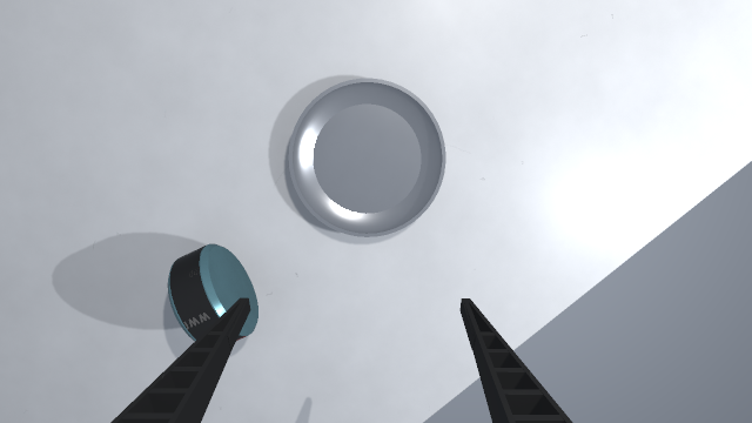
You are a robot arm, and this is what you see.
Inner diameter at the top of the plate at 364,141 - 0.138 metres
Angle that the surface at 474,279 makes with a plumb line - 90°
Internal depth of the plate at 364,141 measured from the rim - 0.013 metres
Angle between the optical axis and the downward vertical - 9°
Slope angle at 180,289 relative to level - 32°
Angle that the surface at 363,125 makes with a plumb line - 90°
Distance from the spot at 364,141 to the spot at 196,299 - 0.195 metres
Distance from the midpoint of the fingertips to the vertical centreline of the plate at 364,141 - 0.062 metres
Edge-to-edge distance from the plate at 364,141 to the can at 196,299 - 0.080 metres
